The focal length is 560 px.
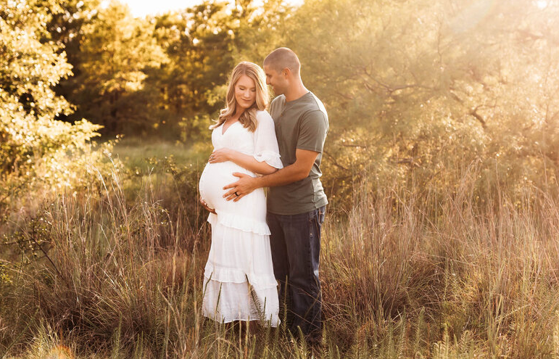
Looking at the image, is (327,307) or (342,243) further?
(342,243)

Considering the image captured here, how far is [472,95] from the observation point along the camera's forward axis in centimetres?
1077

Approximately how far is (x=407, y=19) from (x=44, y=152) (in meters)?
7.55

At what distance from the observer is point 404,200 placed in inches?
206

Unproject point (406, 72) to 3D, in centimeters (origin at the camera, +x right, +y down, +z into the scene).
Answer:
(240, -203, 1067)

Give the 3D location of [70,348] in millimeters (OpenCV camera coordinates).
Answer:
(-1418, 1142, 3838)

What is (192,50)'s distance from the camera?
107 feet

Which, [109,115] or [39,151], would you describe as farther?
[109,115]

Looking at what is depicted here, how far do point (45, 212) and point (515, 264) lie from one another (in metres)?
4.08

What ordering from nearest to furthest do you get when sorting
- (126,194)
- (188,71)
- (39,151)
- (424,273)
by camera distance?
(424,273) → (126,194) → (39,151) → (188,71)

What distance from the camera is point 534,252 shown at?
15.3 ft

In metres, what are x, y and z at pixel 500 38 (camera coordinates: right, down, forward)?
(4.10, -2.62, 10.50)

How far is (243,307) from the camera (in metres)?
3.80

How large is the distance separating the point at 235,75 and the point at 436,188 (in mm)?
3444

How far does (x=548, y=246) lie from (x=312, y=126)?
243cm

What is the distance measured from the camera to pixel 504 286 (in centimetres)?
423

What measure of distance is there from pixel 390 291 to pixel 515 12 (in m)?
7.91

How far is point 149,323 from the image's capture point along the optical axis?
13.0 feet

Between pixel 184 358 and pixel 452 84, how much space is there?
9130 mm

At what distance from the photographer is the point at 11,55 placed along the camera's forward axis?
34.6ft

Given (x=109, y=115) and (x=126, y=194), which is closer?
(x=126, y=194)

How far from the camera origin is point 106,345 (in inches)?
154

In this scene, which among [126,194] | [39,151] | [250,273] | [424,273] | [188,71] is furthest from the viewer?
[188,71]
